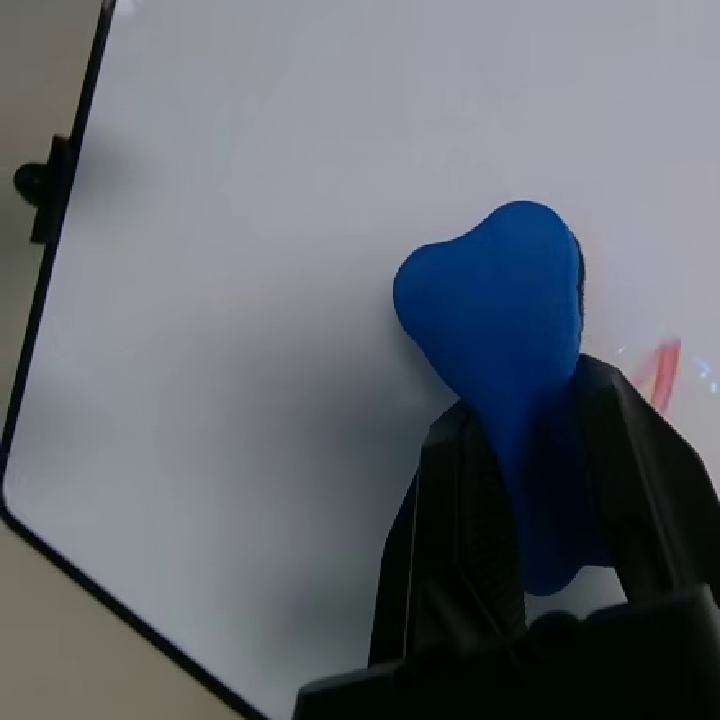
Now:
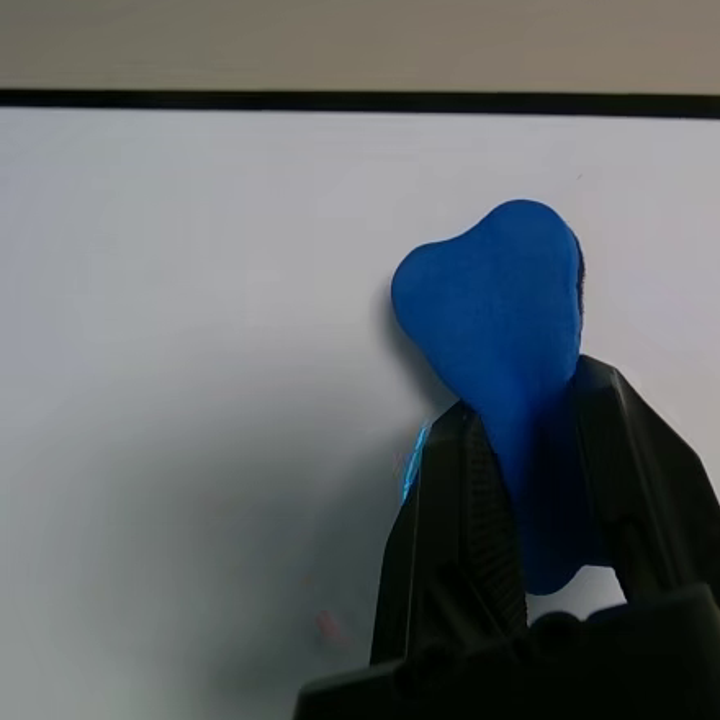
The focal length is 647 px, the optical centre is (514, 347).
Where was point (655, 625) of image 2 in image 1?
on the gripper
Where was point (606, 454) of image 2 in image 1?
on the gripper
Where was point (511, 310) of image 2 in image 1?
moved
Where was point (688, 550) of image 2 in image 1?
on the gripper
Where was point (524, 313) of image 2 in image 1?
moved
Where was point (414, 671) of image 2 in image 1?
on the gripper
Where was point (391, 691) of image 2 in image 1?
on the gripper
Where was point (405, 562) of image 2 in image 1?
on the gripper
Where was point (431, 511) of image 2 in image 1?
on the gripper
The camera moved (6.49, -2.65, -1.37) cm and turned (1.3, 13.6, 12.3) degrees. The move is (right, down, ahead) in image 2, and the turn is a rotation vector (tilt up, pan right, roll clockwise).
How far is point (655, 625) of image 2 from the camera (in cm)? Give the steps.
Same point in image 1: it moves with the camera, so can't triangulate
Estimated depth ≈ 6.5 cm
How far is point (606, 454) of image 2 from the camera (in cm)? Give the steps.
Same point in image 1: it moves with the camera, so can't triangulate
Estimated depth ≈ 9.7 cm
